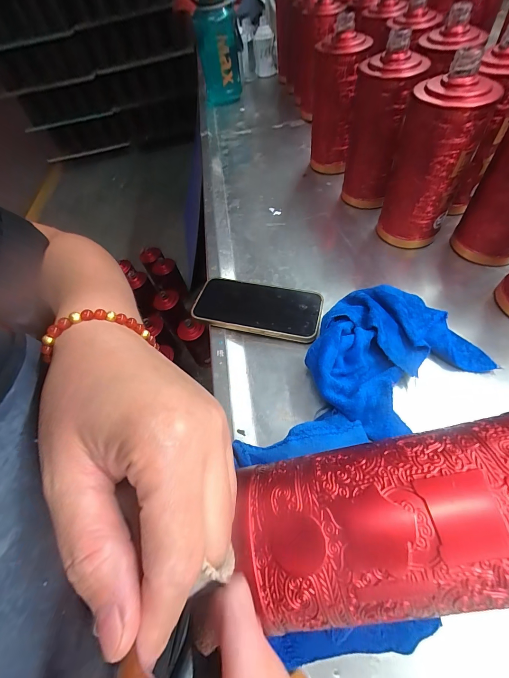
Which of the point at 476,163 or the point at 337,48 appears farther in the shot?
the point at 337,48

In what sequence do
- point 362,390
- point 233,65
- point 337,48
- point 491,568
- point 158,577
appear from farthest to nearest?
point 233,65, point 337,48, point 362,390, point 491,568, point 158,577

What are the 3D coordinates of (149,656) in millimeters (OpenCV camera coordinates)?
(-34, 103, 98)

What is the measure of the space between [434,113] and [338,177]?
25.5cm

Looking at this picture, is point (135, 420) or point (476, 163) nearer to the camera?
point (135, 420)

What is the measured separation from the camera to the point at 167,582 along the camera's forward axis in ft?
0.311

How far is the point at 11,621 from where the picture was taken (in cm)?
12.1

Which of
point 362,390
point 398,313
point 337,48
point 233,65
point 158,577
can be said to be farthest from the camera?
point 233,65

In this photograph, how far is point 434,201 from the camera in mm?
376

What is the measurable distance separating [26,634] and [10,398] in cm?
9.9

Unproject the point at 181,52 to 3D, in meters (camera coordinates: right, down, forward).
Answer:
(-0.350, -1.384, 1.433)

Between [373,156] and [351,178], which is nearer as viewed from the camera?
[373,156]

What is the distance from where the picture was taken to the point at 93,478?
0.115 meters

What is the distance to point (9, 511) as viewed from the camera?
0.132 metres

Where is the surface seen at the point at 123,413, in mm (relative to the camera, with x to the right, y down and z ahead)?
(-48, 27, 109)

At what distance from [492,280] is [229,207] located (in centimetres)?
42.1

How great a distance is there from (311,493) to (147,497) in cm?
9.1

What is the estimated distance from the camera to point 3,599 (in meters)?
0.120

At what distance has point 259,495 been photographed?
0.165m

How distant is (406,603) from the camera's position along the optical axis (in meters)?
0.133

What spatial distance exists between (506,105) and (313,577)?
0.536 m

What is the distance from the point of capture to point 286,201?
1.751ft

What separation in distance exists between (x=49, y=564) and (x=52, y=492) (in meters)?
0.057
